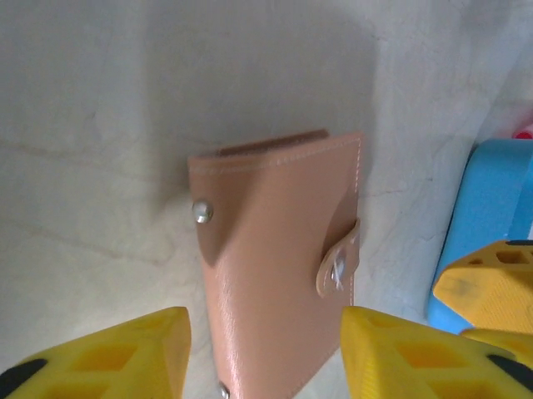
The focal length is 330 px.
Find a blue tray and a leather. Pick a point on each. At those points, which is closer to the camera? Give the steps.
Blue tray: pixel (493, 211), depth ~ 26.0 cm
Leather: pixel (281, 194), depth ~ 10.7 cm
Depths: 10.7 < 26.0
Closer to the camera: leather
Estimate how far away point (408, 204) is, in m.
0.223
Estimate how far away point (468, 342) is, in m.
0.068
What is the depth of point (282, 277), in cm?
11.7
